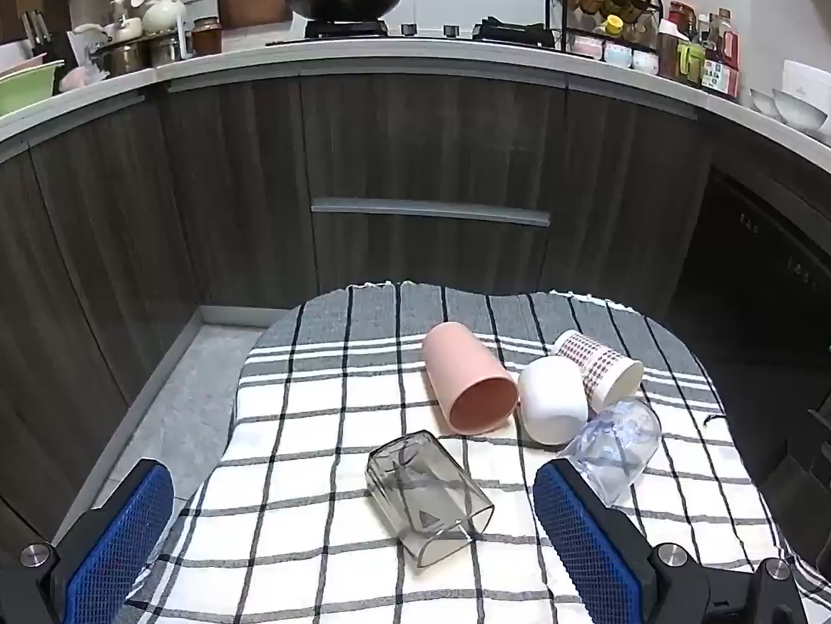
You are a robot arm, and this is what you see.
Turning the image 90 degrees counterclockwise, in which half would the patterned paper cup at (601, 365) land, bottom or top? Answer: Top.
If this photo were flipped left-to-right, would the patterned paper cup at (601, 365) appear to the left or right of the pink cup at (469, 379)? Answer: Left.
